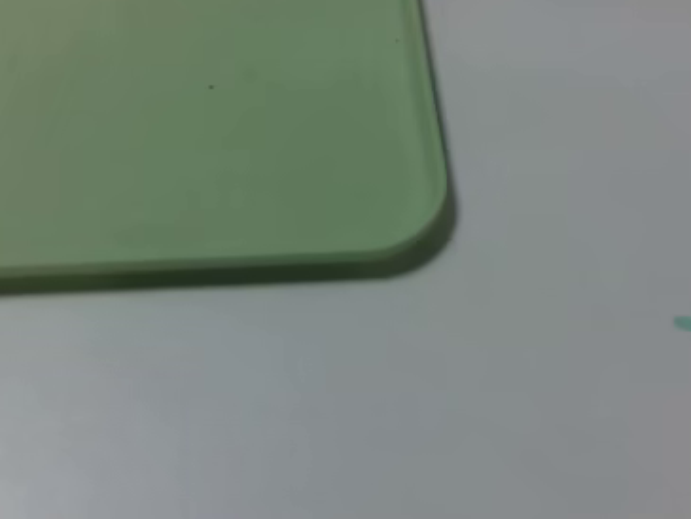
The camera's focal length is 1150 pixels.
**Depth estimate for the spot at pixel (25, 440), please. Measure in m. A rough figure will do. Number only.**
0.36

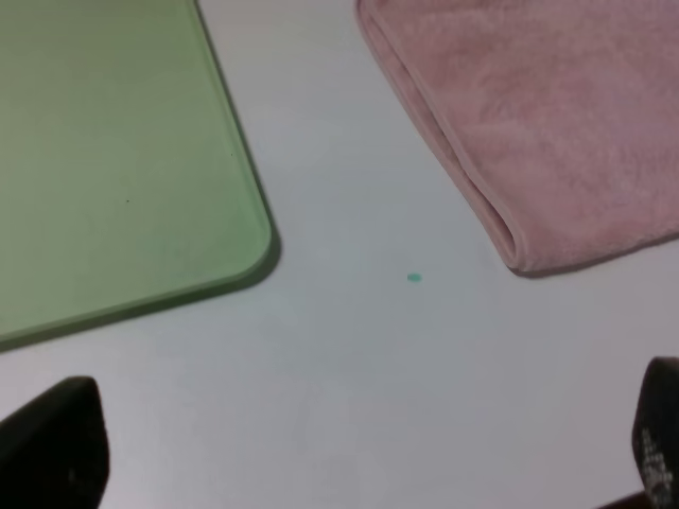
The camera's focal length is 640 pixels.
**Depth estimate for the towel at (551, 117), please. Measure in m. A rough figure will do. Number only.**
0.45

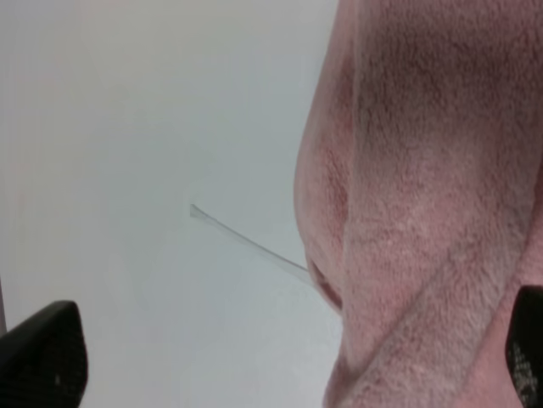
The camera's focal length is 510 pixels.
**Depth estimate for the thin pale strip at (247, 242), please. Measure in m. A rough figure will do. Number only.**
0.23

